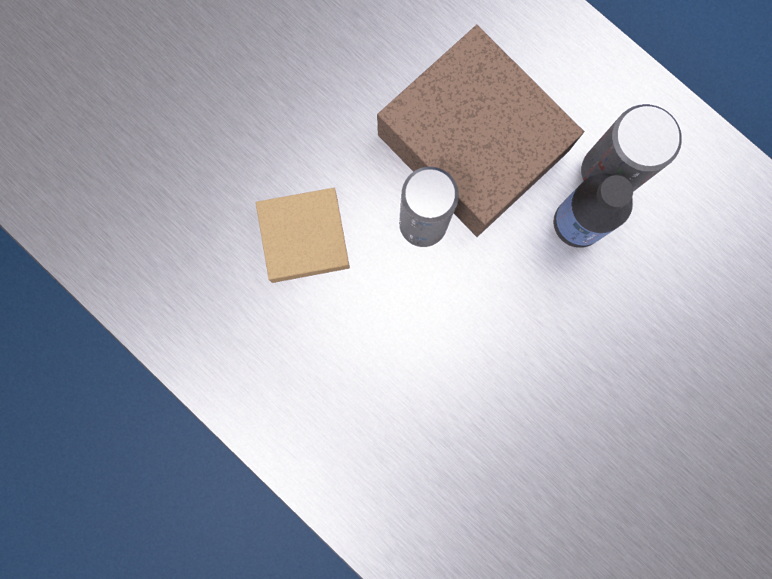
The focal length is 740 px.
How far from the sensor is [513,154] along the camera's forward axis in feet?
2.467

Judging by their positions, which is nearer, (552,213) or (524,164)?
(524,164)

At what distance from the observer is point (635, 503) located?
2.541ft

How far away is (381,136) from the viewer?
2.669 ft

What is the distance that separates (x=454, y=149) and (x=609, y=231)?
0.174 m

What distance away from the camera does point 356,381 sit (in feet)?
2.593

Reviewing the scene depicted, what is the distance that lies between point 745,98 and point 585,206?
4.090 ft

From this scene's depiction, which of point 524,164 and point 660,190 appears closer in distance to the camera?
point 524,164

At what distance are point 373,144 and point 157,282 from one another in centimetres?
28.1

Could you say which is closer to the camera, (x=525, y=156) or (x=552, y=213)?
(x=525, y=156)

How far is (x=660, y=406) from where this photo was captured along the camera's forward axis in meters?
0.787

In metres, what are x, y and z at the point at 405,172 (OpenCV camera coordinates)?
(0.021, -0.130, 0.819)

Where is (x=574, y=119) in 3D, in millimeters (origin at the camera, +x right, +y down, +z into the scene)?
(211, -190, 826)

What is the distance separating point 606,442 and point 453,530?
18.6 centimetres

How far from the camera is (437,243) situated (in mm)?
809

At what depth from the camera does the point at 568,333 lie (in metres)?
0.797

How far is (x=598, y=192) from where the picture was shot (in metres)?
0.684
